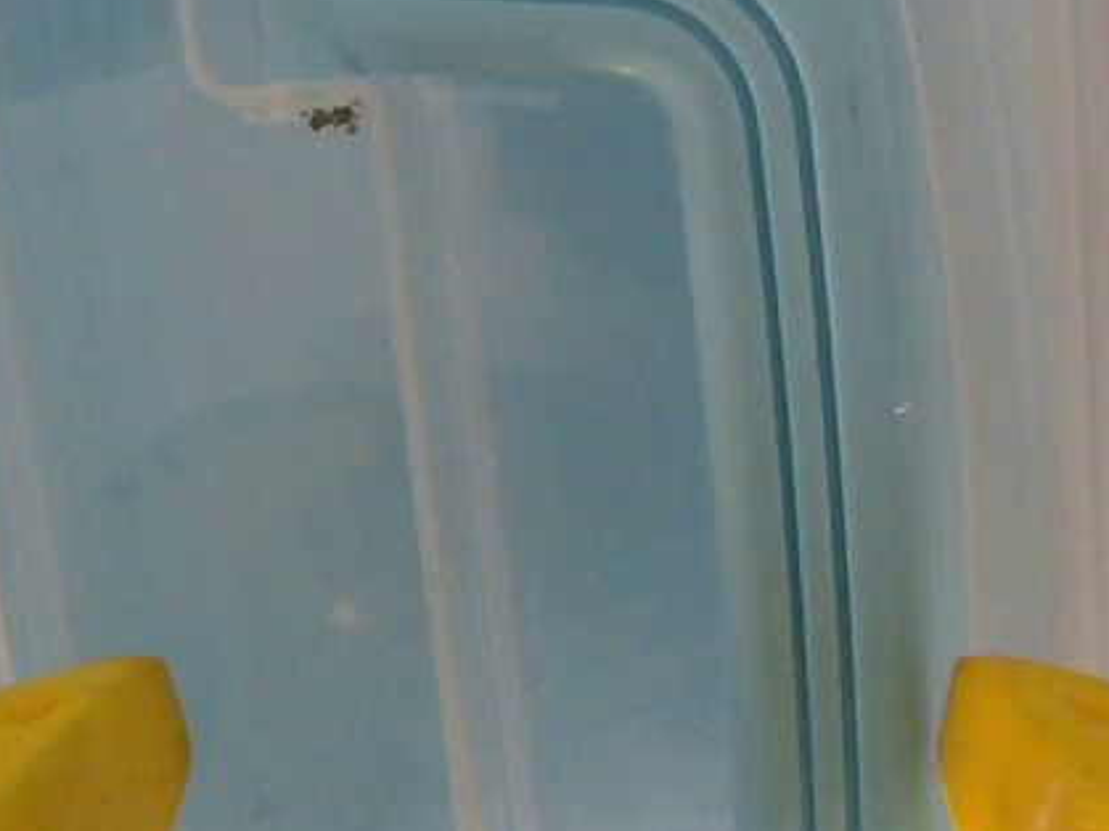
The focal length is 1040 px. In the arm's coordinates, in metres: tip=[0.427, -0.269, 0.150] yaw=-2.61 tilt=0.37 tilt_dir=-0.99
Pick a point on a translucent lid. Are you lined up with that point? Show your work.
Translucent lid: at (480, 186)
Where the gripper would land: (567, 442)
Offset right in the picture ≈ -0.017 m
Offset up in the picture ≈ 0.052 m
Picture right, in the arm's axes = (cos(yaw), sin(yaw)) = (cos(-2.61), sin(-2.61)) = (-0.862, -0.507)
Picture up, in the arm's axes = (-sin(yaw), cos(yaw)) = (0.507, -0.862)
Move = offset right × picture right + offset up × picture up = -0.017 × (-0.862, -0.507) + 0.052 × (0.507, -0.862) = (0.041, -0.036) m
Target = tip + move = (0.427, -0.269) + (0.041, -0.036) = (0.468, -0.305) m
Distance to move = √(0.041² + (-0.036)²) = 0.055 m
Lined up (within 0.02 m)? 0.055 ≥ 0.02, so no
